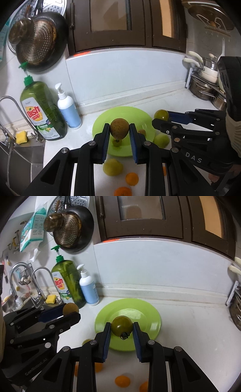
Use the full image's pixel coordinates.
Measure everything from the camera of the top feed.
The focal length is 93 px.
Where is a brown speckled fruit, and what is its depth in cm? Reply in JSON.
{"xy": [119, 130], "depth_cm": 10.8}
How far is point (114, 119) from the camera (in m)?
0.36
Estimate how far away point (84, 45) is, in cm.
31.0
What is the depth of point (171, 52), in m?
0.39
